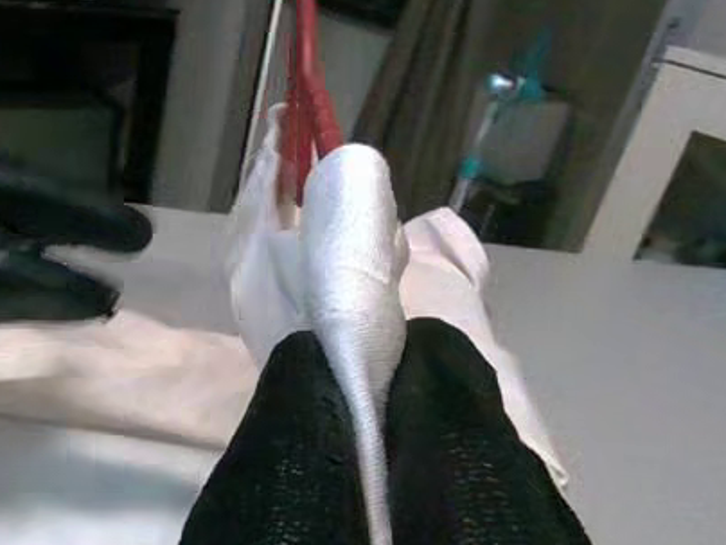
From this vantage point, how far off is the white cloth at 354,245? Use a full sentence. The white cloth at 354,245 has a depth from the camera of 3.5 inches.
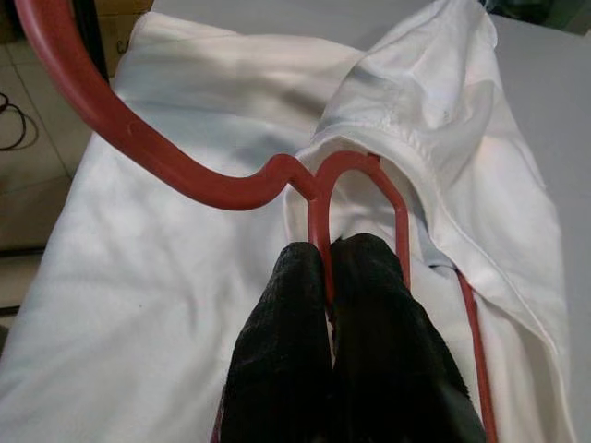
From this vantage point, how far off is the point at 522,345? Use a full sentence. The point at 522,345 has a depth from the camera of 5.8 inches.
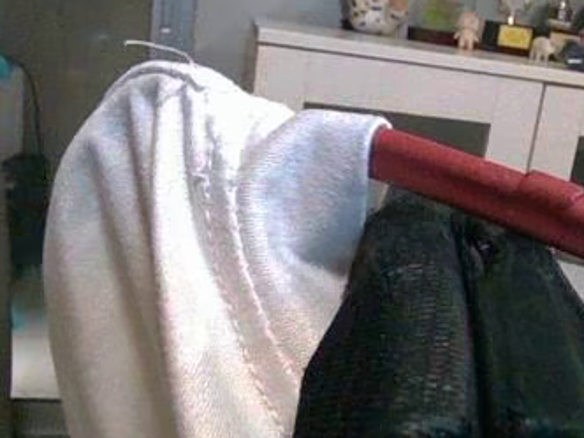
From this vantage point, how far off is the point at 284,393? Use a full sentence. The point at 284,393 has a depth from the camera of 3.4 inches.
